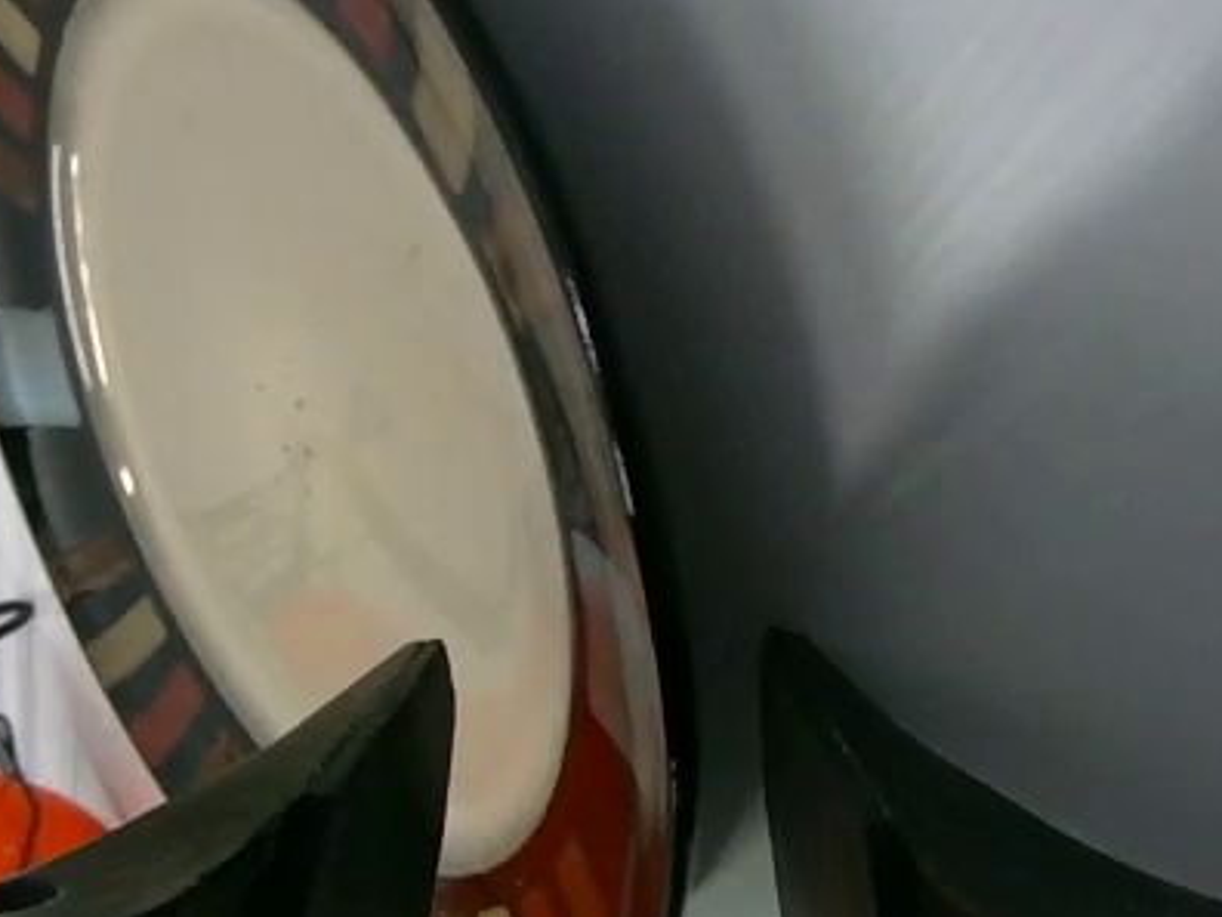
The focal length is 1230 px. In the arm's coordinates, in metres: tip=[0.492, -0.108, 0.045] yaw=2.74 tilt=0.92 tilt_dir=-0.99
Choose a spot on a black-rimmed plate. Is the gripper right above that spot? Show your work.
Black-rimmed plate: at (279, 433)
Going straight down, the gripper lands at: (683, 622)
Gap right in the image ≈ -0.091 m
Gap up in the image ≈ 0.004 m
Image right, in the arm's axes = (cos(yaw), sin(yaw)) = (cos(2.74), sin(2.74)) = (-0.920, 0.391)
Image up, in the arm's axes = (-sin(yaw), cos(yaw)) = (-0.391, -0.920)
Move = gap right × image right + gap up × image up = -0.091 × (-0.920, 0.391) + 0.004 × (-0.391, -0.920) = (0.082, -0.039) m
Target = tip + move = (0.492, -0.108) + (0.082, -0.039) = (0.574, -0.147) m
Length of the move = √(0.082² + (-0.039)²) = 0.091 m
Lined up (within 0.02 m)? 0.091 ≥ 0.02, so no
